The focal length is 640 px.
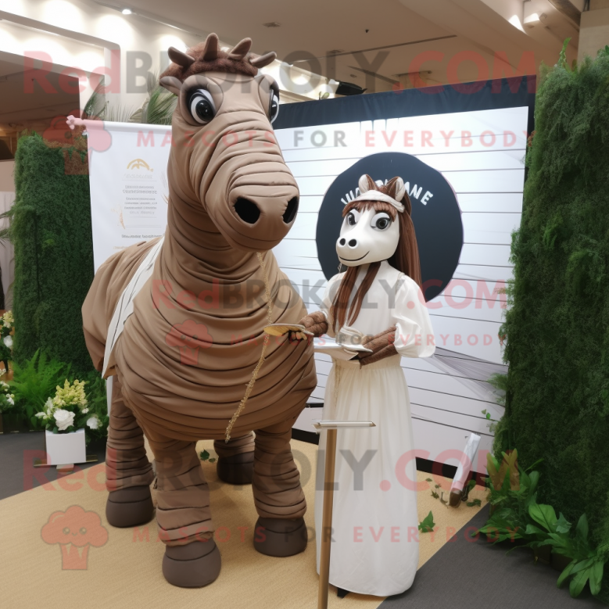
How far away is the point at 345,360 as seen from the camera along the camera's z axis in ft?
7.12

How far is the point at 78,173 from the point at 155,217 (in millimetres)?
665

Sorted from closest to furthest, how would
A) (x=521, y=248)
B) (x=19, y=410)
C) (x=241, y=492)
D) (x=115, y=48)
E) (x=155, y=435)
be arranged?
1. (x=155, y=435)
2. (x=521, y=248)
3. (x=241, y=492)
4. (x=19, y=410)
5. (x=115, y=48)

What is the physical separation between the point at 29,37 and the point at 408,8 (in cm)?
348

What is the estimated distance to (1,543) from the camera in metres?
2.53

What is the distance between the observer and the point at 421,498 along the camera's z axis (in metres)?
2.98

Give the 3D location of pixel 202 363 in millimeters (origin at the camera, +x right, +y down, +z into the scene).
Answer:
(-319, 184, 2002)

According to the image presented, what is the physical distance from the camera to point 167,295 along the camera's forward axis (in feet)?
6.74

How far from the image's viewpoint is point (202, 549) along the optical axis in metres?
2.21

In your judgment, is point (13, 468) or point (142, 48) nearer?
point (13, 468)

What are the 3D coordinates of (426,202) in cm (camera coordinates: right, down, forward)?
(59, -49, 310)

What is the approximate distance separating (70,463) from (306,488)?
124cm

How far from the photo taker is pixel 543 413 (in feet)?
8.30

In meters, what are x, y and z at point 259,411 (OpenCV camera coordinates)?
(-0.15, 0.36, 2.13)

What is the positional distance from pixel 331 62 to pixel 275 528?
21.7ft

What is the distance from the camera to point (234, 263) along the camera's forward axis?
2051 millimetres

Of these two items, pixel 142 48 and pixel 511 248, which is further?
pixel 142 48

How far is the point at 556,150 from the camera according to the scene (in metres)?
2.34

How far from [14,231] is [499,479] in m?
3.17

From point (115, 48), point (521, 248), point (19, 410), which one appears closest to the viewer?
point (521, 248)

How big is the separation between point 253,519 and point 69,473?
1114 mm

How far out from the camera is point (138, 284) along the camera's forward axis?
2278 millimetres

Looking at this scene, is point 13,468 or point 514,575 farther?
point 13,468
